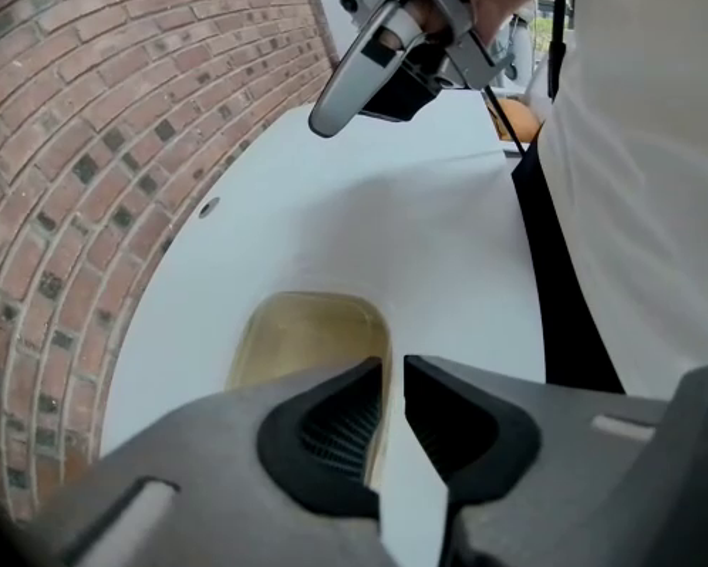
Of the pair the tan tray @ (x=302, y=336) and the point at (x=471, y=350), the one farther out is the tan tray @ (x=302, y=336).
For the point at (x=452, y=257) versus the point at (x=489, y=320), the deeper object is the point at (x=452, y=257).
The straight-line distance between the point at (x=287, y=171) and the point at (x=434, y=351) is 37.0 cm.
